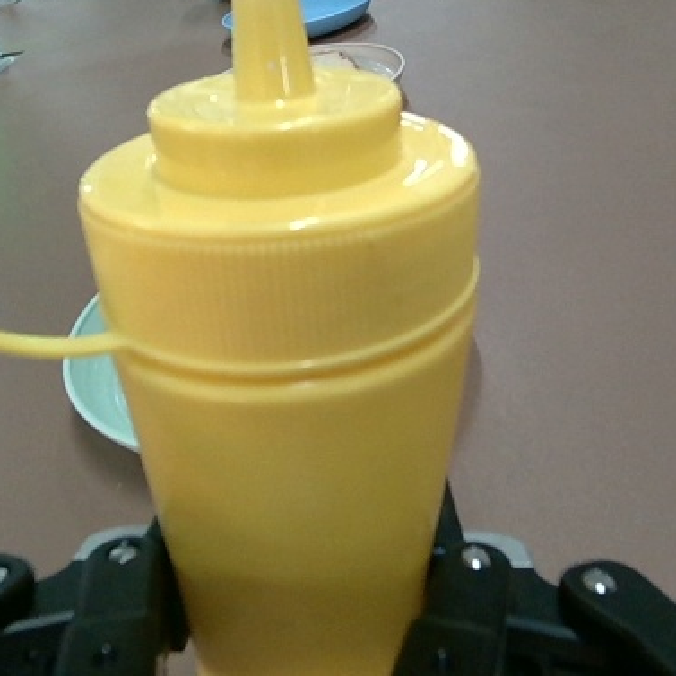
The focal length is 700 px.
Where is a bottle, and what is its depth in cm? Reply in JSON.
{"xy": [280, 237], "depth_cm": 7.9}
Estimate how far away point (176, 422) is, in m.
0.092
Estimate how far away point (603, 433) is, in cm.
27.1
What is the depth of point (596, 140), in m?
0.491
